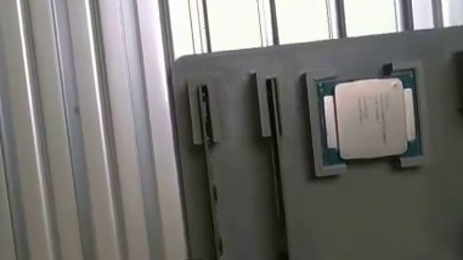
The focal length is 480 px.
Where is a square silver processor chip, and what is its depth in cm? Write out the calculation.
Location: (370, 105)
Edge pixels: (368, 80), (374, 157)
Size in the image = sqrt((374 - 368)^2 + (157 - 80)^2) = 77 px
Physical size ≈ 4.1 cm
Depth = focal length * physical size / size in the image = 480 * 4.1 / 77 = 25.6 cm
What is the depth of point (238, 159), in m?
0.274
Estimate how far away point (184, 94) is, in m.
0.275
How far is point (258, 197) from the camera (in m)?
0.275
